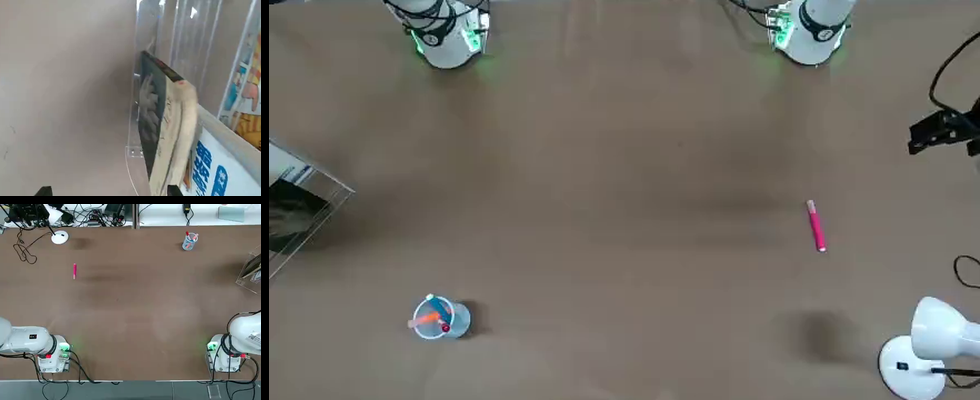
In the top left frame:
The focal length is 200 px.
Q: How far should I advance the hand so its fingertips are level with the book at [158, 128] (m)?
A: 0.101
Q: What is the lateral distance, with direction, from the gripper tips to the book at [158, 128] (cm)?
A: right by 5.5
